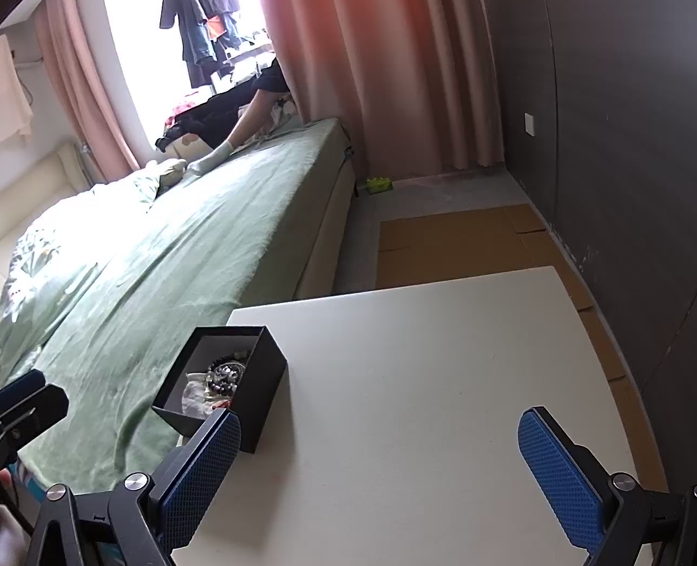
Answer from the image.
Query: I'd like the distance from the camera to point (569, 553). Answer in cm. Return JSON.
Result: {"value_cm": 13.5}
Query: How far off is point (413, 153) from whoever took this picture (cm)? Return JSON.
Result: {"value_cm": 160.3}
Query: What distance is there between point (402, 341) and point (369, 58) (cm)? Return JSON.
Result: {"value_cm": 149.5}
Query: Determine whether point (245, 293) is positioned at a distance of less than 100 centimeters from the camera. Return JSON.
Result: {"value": true}
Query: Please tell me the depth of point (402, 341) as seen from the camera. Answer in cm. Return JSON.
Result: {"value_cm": 34.2}
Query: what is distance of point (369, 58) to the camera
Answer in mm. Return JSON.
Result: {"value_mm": 1323}
